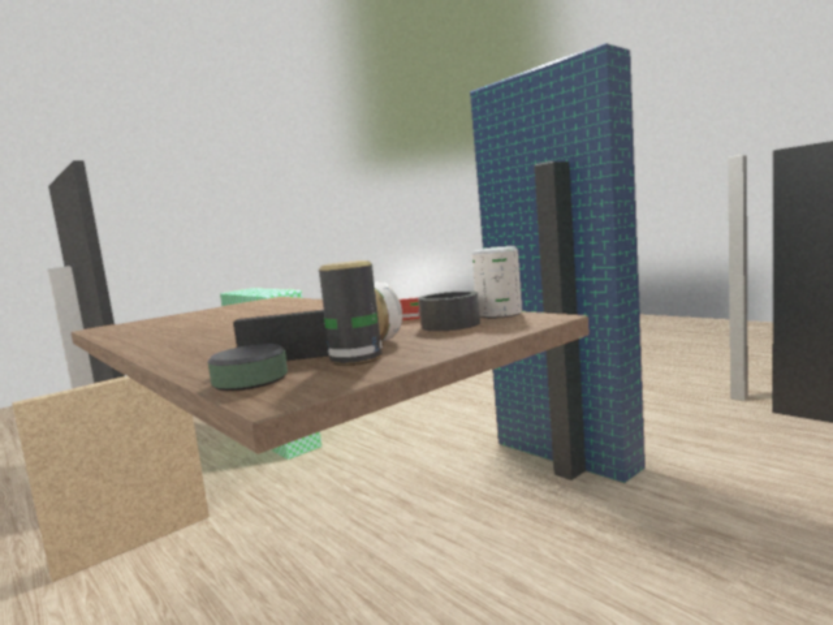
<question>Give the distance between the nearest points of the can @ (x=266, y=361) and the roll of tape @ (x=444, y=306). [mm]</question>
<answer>248</answer>
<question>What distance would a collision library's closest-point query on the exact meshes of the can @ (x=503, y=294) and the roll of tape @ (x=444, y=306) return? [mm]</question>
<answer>15</answer>
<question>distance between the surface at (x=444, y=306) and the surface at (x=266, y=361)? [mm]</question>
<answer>299</answer>
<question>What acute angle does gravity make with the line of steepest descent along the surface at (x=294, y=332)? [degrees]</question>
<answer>0</answer>
